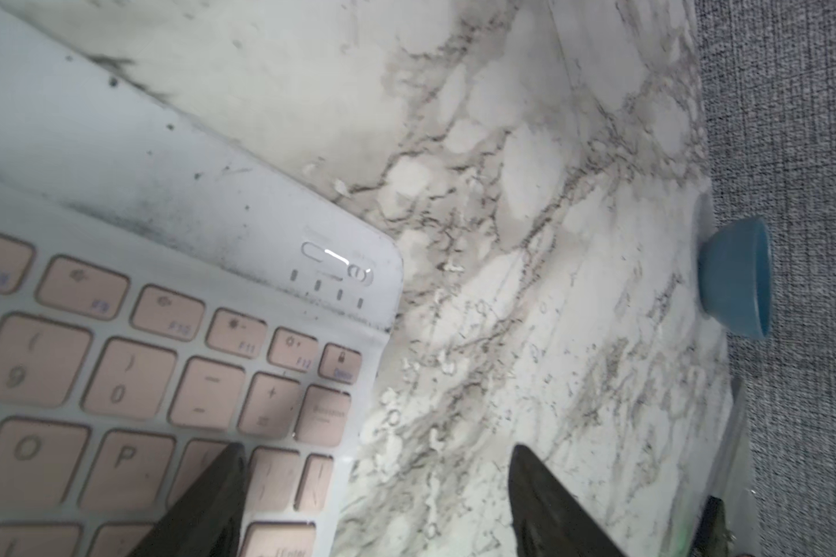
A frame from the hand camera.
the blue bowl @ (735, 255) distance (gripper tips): 42.3 centimeters
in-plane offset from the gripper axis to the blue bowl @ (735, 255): 33.6 centimeters to the right; 8.0 centimeters down
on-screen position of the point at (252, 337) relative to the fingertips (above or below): above
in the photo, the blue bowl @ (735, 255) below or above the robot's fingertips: above
